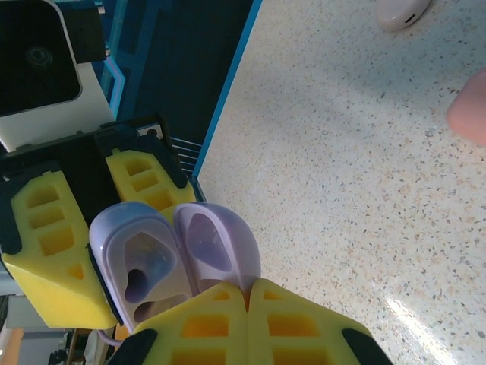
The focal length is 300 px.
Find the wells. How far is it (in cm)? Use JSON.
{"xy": [140, 274], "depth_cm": 8.9}
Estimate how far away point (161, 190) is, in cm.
11.9
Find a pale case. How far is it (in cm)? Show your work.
Pixel: (127, 236)
Edges: (101, 276), (248, 227)
Size in the image = √((248 − 101)² + (276 − 227)²) = 155 px
Physical size ≈ 4.4 cm
Distance from the camera = focal length × physical size ÷ size in the image = 300 × 4.4 ÷ 155 = 8.5 cm
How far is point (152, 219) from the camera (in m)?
0.084
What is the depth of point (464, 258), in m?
0.189
